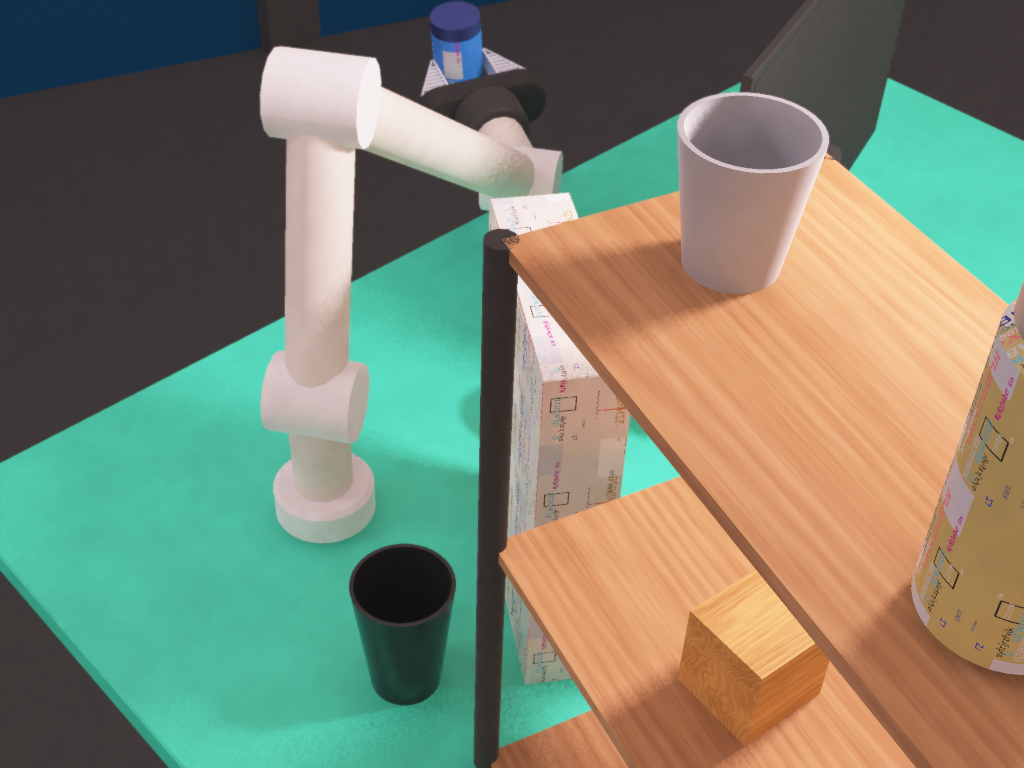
[request] Given the block at x=749, y=658 and the bottle at x=457, y=41, return the one closer to the camera.
[reply] The block.
[request] What's the depth of the cup at x=741, y=202 in this frame? A rough figure will do.
[reply] 24in.
[request] Is it the spot at pixel x=945, y=296 or the spot at pixel x=343, y=409 that's closer to the camera?
[reply] The spot at pixel x=945, y=296.
[request] What's the camera depth reading for the spot at pixel x=592, y=385? A rough figure will do.
[reply] 34in.
[request] Estimate the distance between the camera and the spot at pixel x=573, y=658. A rough figure will do.
[reply] 31in.
[request] What's the camera depth reading for the spot at pixel x=236, y=505? A rough figure will do.
[reply] 47in.
[request] is the spot at pixel x=536, y=654 more distant from the lens than the spot at pixel x=457, y=392
Answer yes or no.
[reply] No.
